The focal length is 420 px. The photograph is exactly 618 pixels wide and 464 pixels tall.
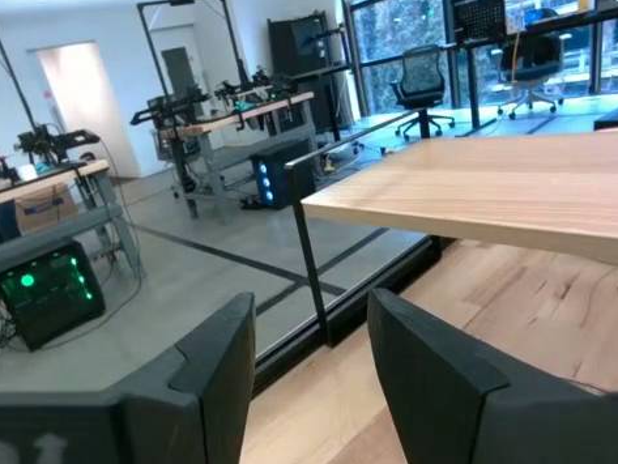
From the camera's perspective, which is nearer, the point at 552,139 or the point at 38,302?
the point at 552,139

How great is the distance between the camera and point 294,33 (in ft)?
14.82

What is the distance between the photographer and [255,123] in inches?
144.28

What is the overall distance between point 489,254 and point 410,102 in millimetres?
5006

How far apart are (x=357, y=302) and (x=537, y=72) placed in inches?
197.14

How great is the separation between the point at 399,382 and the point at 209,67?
5.38 meters

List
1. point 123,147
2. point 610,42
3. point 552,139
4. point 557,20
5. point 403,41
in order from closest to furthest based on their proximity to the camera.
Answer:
1. point 552,139
2. point 557,20
3. point 610,42
4. point 403,41
5. point 123,147

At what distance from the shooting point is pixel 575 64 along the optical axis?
4473mm

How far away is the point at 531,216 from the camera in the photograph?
0.24 meters

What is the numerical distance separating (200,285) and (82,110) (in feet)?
13.17

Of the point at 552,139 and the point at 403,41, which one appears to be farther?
the point at 403,41

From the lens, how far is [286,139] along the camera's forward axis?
3.69m

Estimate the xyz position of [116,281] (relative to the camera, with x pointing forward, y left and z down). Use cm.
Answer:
(290.1, 137.4, 35.5)

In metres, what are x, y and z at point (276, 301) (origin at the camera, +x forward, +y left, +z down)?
(2.232, 0.178, 0.367)

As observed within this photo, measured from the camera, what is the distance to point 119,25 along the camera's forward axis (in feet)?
16.71

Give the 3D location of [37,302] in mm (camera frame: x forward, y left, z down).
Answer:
(2225, 1523, 396)

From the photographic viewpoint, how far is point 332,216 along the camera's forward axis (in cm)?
33.0

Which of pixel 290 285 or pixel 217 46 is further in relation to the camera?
pixel 217 46

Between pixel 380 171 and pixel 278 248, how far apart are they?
2506 mm

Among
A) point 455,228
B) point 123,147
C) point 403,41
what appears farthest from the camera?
point 123,147

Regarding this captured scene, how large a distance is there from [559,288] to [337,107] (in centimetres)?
494.9

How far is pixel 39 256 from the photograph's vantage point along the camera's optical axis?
222.0 cm

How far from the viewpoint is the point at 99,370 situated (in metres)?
1.92
